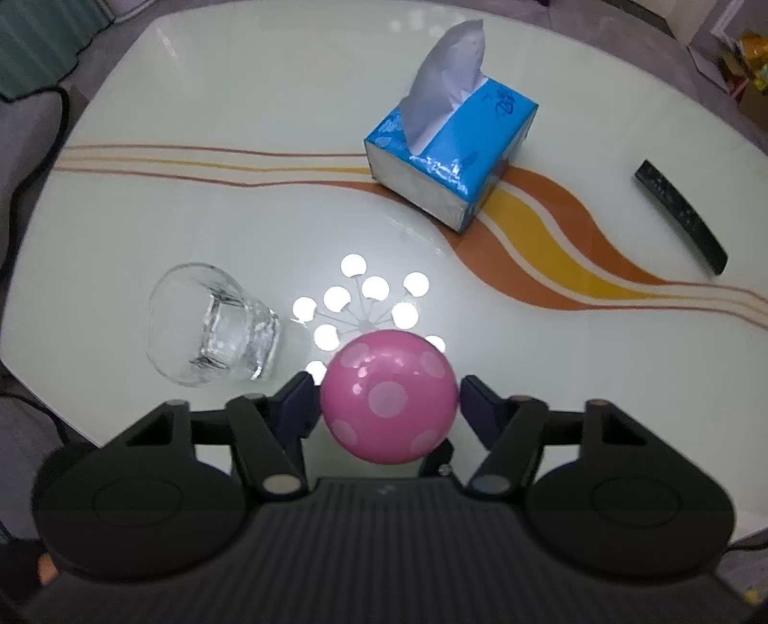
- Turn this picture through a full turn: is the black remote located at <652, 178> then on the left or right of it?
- Right.
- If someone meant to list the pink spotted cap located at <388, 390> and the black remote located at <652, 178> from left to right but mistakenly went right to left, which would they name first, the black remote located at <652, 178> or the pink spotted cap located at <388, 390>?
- The black remote.
